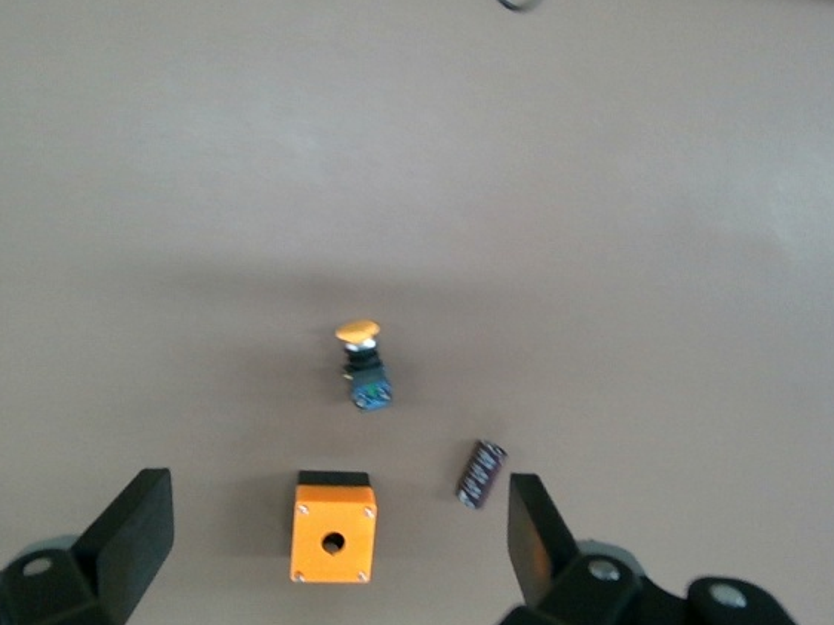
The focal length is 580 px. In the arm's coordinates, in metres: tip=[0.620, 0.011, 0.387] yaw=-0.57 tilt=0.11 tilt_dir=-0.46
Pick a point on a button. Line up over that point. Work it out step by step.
Button: pixel (364, 361)
Going straight down, the gripper lands at: (322, 300)
Offset right in the picture ≈ 0.036 m
Offset up in the picture ≈ -0.055 m
Picture right, in the arm's axes = (cos(yaw), sin(yaw)) = (cos(-0.57), sin(-0.57)) = (0.842, -0.540)
Picture up, in the arm's axes = (-sin(yaw), cos(yaw)) = (0.540, 0.842)
Move = offset right * picture right + offset up * picture up = 0.036 * (0.842, -0.540) + (-0.055) * (0.540, 0.842) = (0.001, -0.066) m
New position = tip + move = (0.620, 0.011) + (0.001, -0.066) = (0.621, -0.055) m
Length of the move = sqrt(0.001^2 + (-0.066)^2) = 0.066 m
Already lined up (within 0.02 m)? 0.066 >= 0.02, so no
